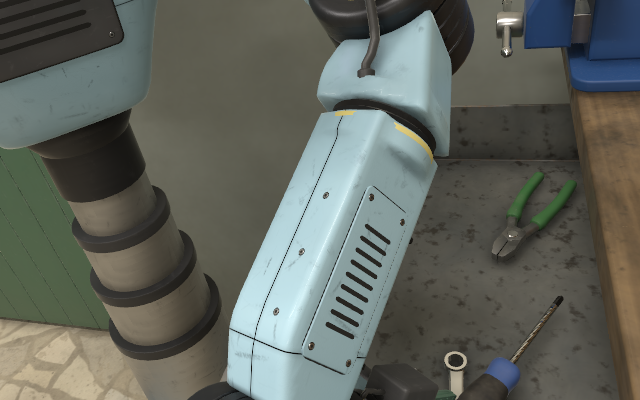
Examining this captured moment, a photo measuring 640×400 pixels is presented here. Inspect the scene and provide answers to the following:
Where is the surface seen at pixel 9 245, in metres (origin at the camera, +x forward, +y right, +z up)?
(1.542, -0.844, -0.124)

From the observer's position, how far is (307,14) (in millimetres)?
921

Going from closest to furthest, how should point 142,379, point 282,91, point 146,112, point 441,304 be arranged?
1. point 441,304
2. point 142,379
3. point 282,91
4. point 146,112

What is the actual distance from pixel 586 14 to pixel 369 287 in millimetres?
464

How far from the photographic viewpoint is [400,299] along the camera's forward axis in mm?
612

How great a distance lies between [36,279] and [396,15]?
1570mm

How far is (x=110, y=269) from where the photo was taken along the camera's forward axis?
70.5cm

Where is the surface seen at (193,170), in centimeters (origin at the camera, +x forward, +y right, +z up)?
(119.7, -26.7, 6.2)

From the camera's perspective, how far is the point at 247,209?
122.7 cm

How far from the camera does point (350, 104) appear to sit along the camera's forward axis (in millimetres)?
331

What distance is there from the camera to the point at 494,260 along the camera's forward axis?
63.7 centimetres

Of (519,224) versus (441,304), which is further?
(519,224)

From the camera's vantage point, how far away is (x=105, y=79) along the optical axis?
0.56 m

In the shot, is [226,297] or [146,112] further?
[226,297]

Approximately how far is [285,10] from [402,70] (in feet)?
2.14

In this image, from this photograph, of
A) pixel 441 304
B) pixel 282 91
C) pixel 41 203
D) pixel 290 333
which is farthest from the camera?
pixel 41 203

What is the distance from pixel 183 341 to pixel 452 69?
1.801 ft

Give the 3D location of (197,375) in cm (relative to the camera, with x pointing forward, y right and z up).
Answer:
(81.5, -17.6, -25.2)

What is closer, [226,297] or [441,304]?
[441,304]

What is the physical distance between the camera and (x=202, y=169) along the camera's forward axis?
1189 millimetres

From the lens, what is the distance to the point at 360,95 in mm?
327

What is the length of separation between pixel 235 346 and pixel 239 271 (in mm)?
1071

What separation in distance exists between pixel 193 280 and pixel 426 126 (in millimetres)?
523
